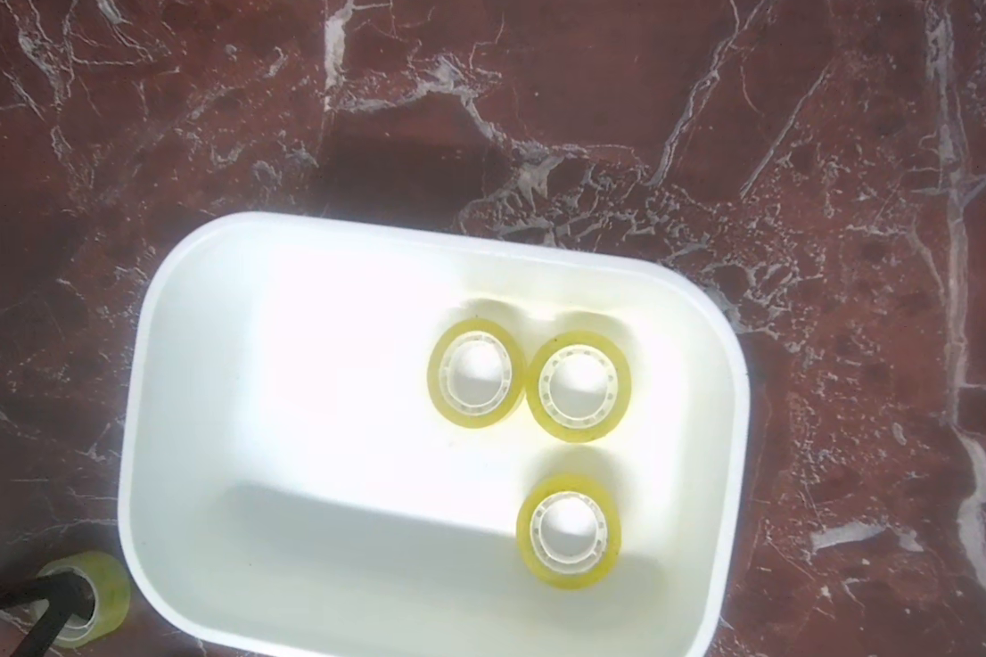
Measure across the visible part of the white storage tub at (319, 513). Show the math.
Real size ≈ 24.6 cm
Edge pixels: (125, 424), (738, 505)
Size in the image = √((738 − 125)² + (505 − 424)²) = 618 px
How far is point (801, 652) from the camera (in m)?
0.285
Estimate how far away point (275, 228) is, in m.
0.240
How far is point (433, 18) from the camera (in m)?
0.299
